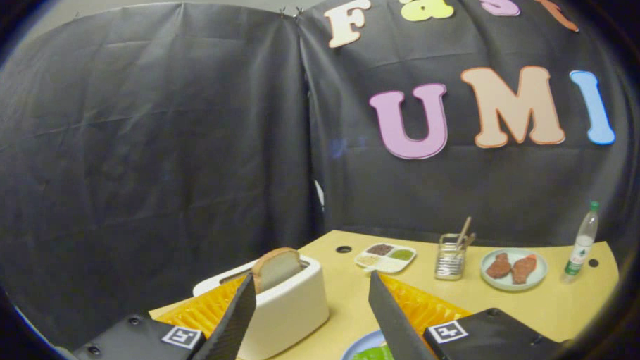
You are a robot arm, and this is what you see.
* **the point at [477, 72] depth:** 61.1 centimeters.
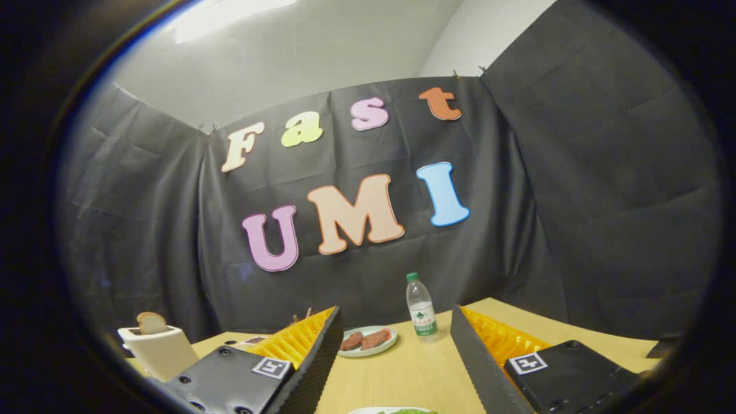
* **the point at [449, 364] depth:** 34.7 centimeters.
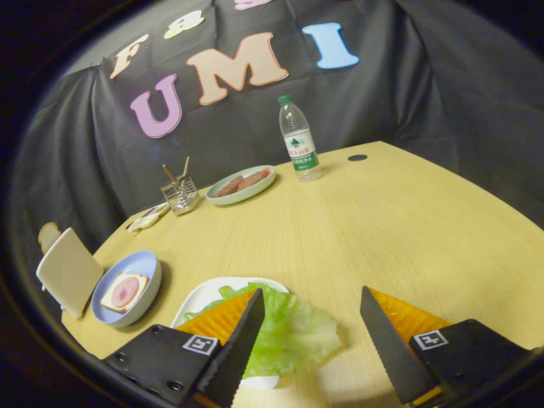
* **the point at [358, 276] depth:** 19.3 centimeters.
